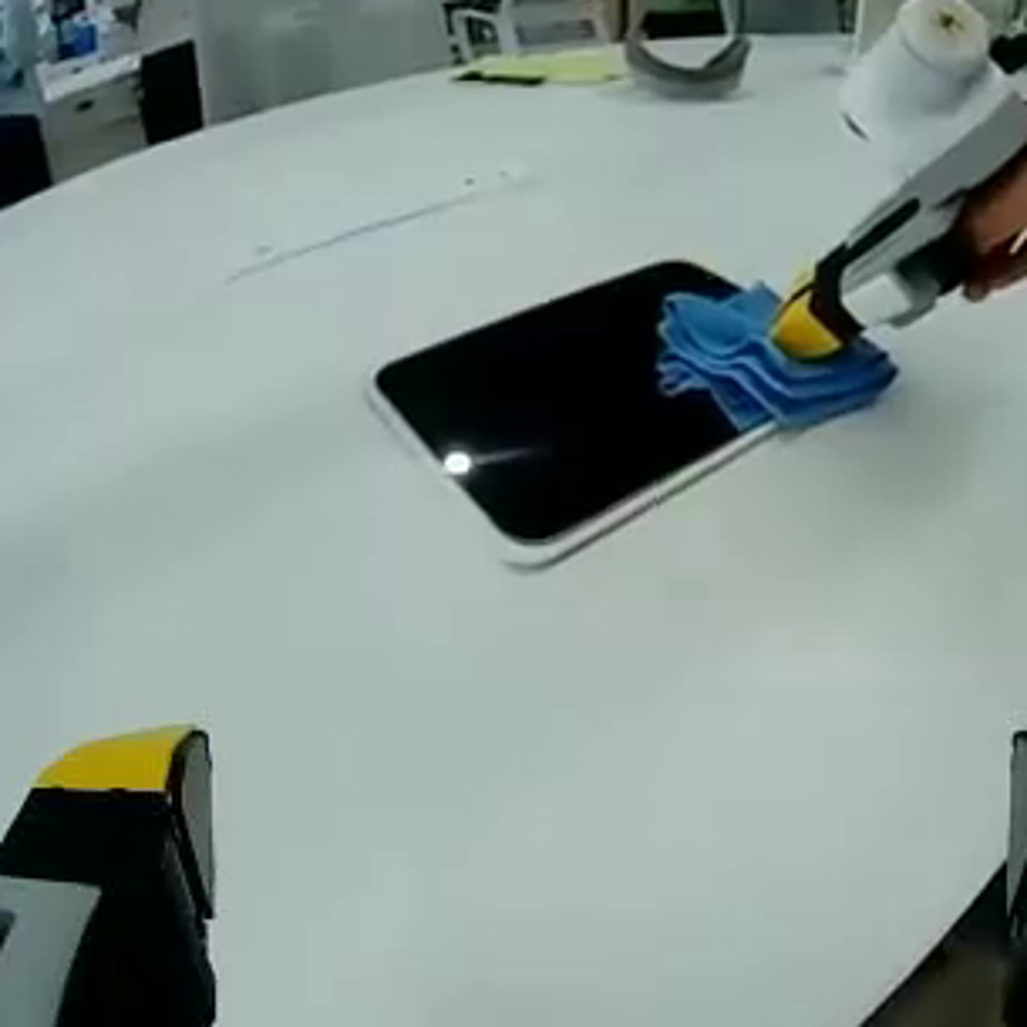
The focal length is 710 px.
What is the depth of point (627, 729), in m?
0.230
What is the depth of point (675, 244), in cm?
52.0
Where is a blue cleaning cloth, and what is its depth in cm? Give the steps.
Location: (718, 341)
Edge pixels: (665, 314), (855, 409)
Size in the image = √((855 - 665)² + (409 - 314)²) = 212 px
Actual size ≈ 11.7 cm
Distance = focal length · actual size / size in the image = 710 · 11.7 / 212 = 39.2 cm
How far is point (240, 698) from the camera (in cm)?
23.3
